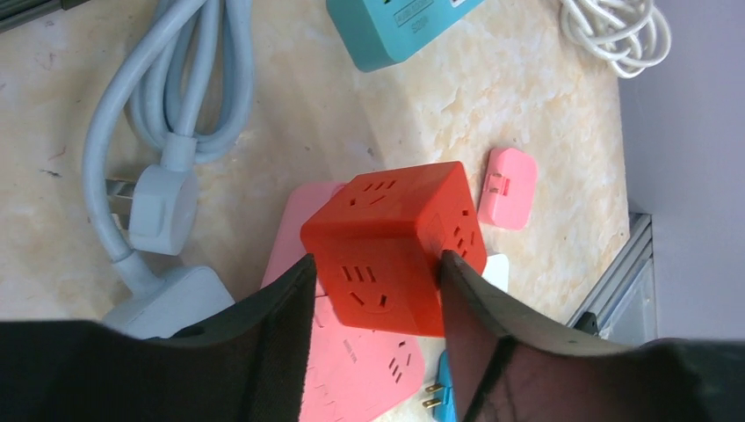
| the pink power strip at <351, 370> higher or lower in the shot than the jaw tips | Lower. |
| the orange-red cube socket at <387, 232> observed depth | 13.8 centimetres. |
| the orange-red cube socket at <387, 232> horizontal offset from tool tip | 0.3 centimetres right. |
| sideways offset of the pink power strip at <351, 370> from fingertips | 1.4 centimetres left. |
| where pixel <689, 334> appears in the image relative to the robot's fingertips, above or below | Below. |
